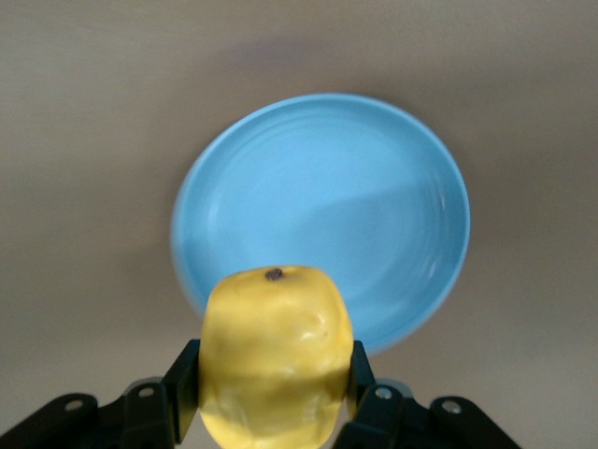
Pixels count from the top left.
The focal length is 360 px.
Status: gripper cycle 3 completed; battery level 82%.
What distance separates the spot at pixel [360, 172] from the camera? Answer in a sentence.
From where the picture was taken, the spot at pixel [360, 172] is about 23.8 centimeters away.
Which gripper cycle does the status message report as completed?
Cycle 3.
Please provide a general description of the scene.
A black two-fingered gripper holds a yellow, rounded object with a small dark spot near its top. Beyond it, a round blue plate rests on a plain, brownish-beige surface.
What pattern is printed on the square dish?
The dish is round and plain.
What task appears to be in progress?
The gripper appears to be moving a yellow object to or from a blue plate.
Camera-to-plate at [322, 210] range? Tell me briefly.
The depth of the plate at [322, 210] is 24.7 centimeters.
